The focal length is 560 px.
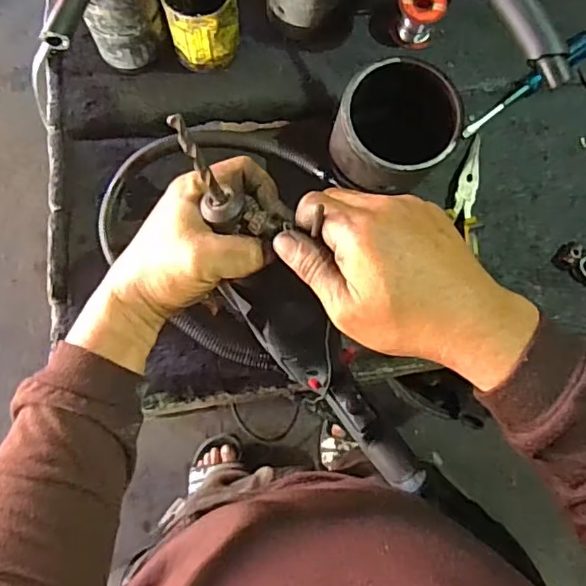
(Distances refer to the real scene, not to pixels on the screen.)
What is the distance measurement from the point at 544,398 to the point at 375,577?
12.7 cm

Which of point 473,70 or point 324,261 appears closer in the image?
point 324,261

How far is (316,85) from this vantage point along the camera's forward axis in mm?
602

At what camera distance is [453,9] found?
0.60 metres

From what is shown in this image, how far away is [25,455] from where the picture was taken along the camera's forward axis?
1.112ft

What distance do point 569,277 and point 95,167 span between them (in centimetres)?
51.8

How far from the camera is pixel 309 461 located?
1.30 meters

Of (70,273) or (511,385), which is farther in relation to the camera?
(70,273)

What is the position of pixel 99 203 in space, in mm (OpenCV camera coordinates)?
(-201, -96, 572)

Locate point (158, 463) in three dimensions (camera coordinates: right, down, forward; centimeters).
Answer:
(-28.9, 35.0, 129.3)

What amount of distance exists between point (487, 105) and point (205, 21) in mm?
327

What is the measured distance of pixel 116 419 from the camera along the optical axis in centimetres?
36.4

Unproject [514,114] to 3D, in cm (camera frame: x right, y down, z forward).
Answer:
(25.0, -20.3, 59.9)

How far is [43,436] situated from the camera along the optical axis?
0.34 metres

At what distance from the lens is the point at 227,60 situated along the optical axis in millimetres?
593

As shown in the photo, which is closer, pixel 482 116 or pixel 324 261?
pixel 324 261

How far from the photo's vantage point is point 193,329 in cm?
55.8

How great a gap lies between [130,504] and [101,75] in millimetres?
1001

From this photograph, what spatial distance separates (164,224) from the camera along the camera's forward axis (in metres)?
0.37

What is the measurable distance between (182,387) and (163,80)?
0.33 metres

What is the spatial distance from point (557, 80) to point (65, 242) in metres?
0.47
